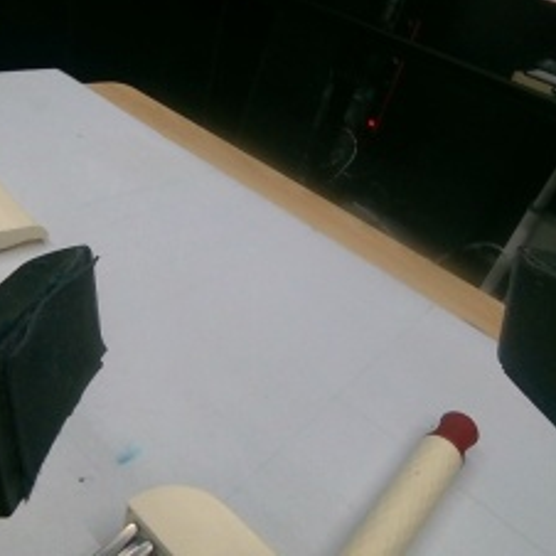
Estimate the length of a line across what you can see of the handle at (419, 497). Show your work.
Real span ≈ 2.2 cm
Edges: (395, 478), (434, 508)
Apparent span = sqrt((434 - 395)^2 + (508 - 478)^2) = 49 px
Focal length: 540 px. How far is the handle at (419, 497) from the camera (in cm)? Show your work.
Distance from the camera = focal length * real span / apparent span = 540 * 2.2 / 49 = 24.2 cm
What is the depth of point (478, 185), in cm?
173.7
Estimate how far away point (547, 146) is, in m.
1.538
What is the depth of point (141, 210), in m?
0.431
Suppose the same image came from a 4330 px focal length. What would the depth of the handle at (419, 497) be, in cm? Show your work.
Distance from the camera = focal length * real span / apparent span = 4330 * 2.2 / 49 = 194.4 cm
